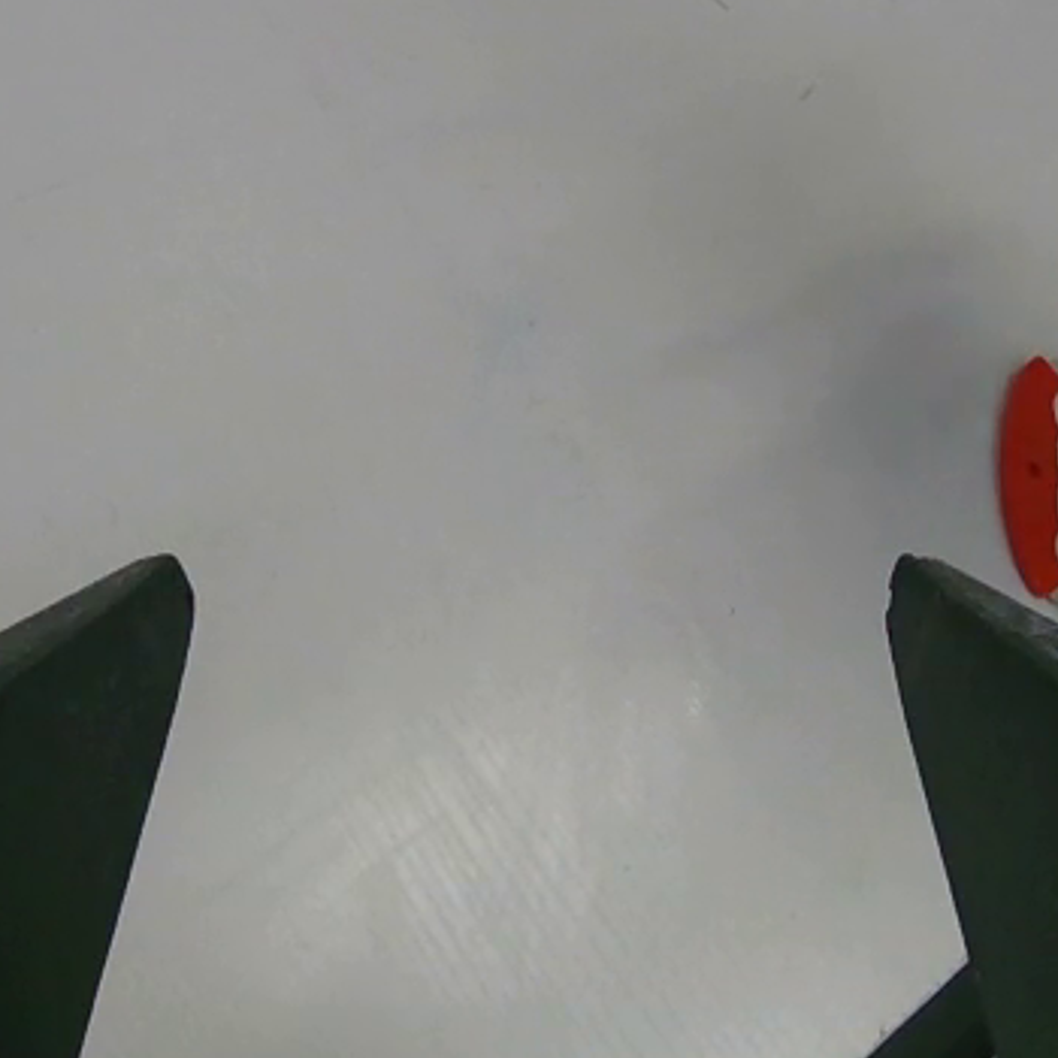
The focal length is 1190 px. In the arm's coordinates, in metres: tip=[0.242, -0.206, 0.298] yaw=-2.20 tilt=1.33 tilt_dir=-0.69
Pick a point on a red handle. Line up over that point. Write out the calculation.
Red handle: at (1029, 430)
Spot straight below the gripper: (353, 844)
Error right in the image ≈ 0.292 m
Error up in the image ≈ 0.184 m
Image right, in the arm's axes = (cos(yaw), sin(yaw)) = (cos(-2.20), sin(-2.20)) = (-0.589, -0.808)
Image up, in the arm's axes = (-sin(yaw), cos(yaw)) = (0.808, -0.589)
Move = error right × image right + error up × image up = 0.292 × (-0.589, -0.808) + 0.184 × (0.808, -0.589) = (-0.023, -0.344) m
New position = tip + move = (0.242, -0.206) + (-0.023, -0.344) = (0.219, -0.550) m
Distance to move = √((-0.023)² + (-0.344)²) = 0.345 m
Already lined up (within 0.02 m)? 0.345 ≥ 0.02, so no
